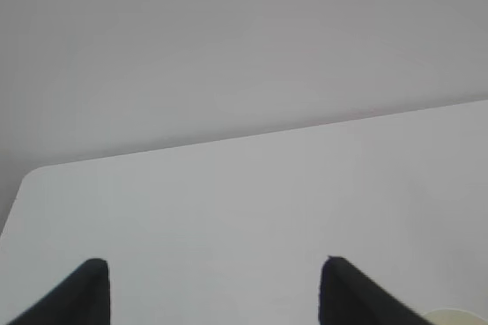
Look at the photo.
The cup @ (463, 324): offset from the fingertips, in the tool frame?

right 0.194 metres, then down 0.151 metres, then forward 0.175 metres

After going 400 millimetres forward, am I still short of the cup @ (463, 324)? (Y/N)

N

